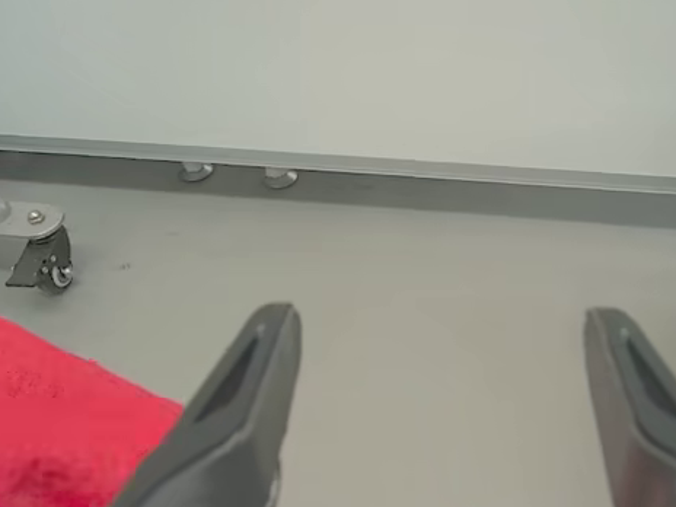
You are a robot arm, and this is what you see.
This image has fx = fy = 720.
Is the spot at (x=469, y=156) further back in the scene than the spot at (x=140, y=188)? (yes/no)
No.
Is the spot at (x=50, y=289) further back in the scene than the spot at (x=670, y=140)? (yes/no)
Yes.
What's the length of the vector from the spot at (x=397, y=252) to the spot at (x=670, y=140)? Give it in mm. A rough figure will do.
About 283 mm.
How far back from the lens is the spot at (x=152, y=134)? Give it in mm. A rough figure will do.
About 770 mm.
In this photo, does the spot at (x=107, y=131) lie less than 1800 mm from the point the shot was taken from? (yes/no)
Yes.
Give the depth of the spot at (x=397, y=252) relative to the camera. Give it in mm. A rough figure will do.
About 729 mm.
